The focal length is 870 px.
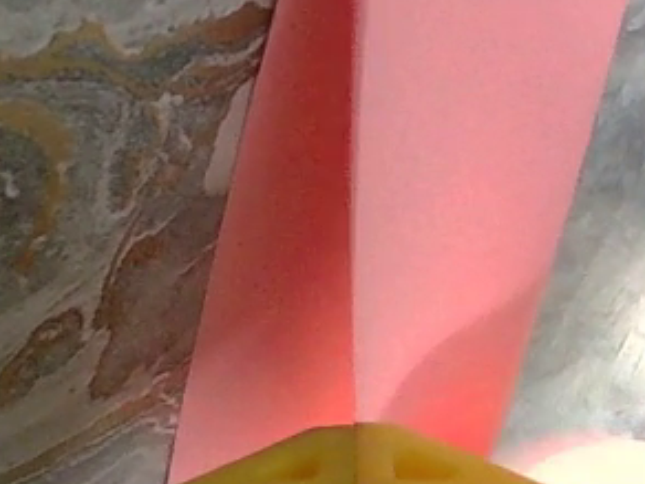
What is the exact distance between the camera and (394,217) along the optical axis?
122mm

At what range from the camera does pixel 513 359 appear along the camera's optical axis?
0.201m

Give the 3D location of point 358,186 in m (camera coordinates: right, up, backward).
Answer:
(0.005, 0.007, -0.110)

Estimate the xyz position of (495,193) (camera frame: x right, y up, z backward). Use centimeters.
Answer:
(3.0, 0.9, -14.9)

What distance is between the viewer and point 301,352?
0.119 meters

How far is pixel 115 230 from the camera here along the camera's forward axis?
8.1cm

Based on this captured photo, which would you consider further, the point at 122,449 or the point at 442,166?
the point at 442,166

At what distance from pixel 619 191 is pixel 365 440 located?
0.535 feet

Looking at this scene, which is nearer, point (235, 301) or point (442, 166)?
point (235, 301)

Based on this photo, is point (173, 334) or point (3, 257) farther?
point (173, 334)

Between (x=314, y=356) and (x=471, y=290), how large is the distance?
48 millimetres

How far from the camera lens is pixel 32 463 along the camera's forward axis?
0.087 meters

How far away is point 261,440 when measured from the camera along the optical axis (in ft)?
0.399

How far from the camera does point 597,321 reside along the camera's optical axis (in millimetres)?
282

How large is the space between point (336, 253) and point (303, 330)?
0.037 ft

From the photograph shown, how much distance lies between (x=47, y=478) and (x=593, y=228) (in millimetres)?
167

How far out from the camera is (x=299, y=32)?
88mm

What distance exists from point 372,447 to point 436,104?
5.1 centimetres

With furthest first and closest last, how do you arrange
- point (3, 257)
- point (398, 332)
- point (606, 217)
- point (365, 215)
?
point (606, 217)
point (398, 332)
point (365, 215)
point (3, 257)

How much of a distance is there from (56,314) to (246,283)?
0.089ft

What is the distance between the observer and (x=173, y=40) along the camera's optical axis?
7.5 centimetres

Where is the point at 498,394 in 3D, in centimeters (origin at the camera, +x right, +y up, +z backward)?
(4.0, -3.4, -20.2)

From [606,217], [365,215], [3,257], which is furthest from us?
[606,217]
